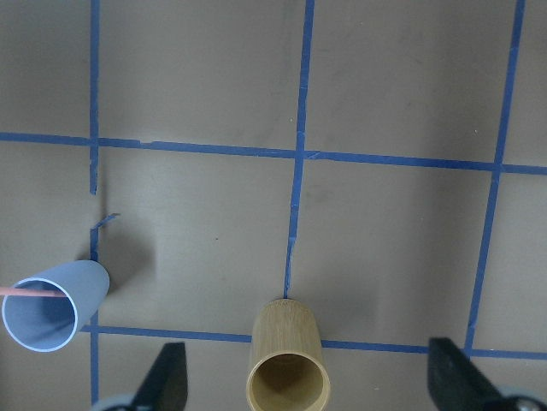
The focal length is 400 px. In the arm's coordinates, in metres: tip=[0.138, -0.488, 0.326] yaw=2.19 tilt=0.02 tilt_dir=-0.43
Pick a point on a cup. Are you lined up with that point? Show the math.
Cup: pixel (54, 303)
Spot straight below the gripper: (289, 225)
Gap right in the image ≈ -0.280 m
Gap up in the image ≈ -0.085 m
Image right, in the arm's axes = (cos(yaw), sin(yaw)) = (cos(2.19), sin(2.19)) = (-0.580, 0.814)
Image up, in the arm's axes = (-sin(yaw), cos(yaw)) = (-0.814, -0.580)
Move = gap right · image right + gap up · image up = -0.280 · (-0.580, 0.814) + (-0.085) · (-0.814, -0.580) = (0.232, -0.179) m
Target = tip + move = (0.138, -0.488) + (0.232, -0.179) = (0.370, -0.667) m
Distance to move = √(0.232² + (-0.179)²) = 0.293 m
Lined up (within 0.02 m)? 0.293 ≥ 0.02, so no
